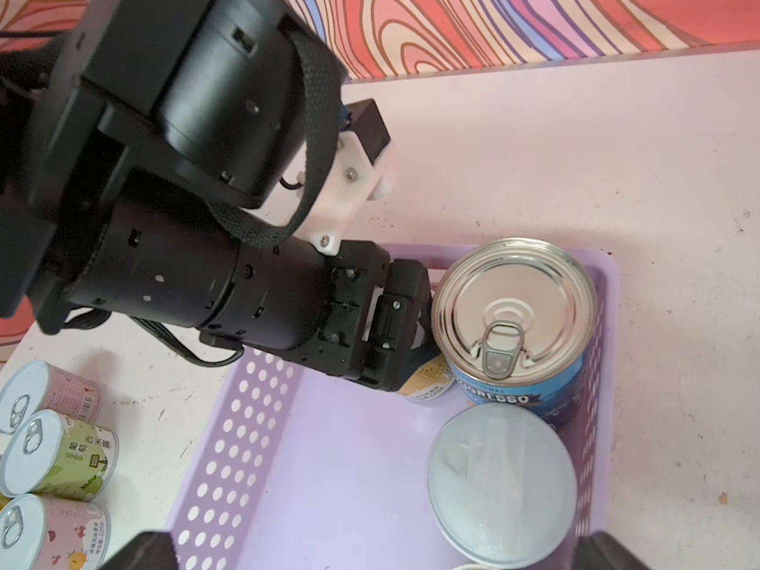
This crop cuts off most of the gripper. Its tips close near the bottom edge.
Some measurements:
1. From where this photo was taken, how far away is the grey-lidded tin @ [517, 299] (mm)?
I'd say 231 mm.
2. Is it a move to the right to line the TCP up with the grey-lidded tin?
yes
